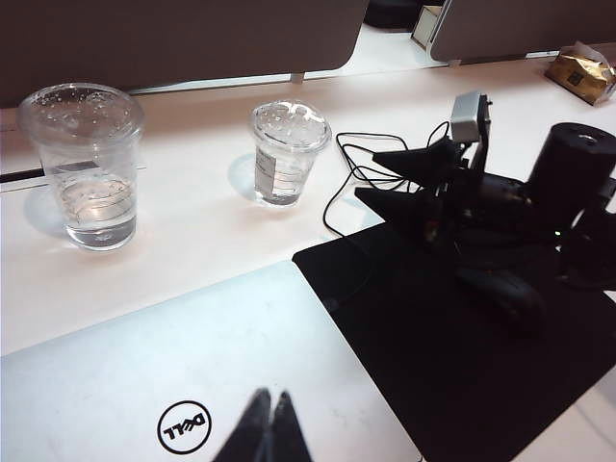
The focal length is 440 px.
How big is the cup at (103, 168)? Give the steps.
Real span: about 15.4 cm
Edges: (65, 84), (132, 233)
Span in pixels = sqrt((132 - 65)^2 + (233 - 84)^2) = 163 px
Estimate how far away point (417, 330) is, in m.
0.468
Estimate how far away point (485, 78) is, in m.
0.966
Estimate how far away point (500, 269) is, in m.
0.534
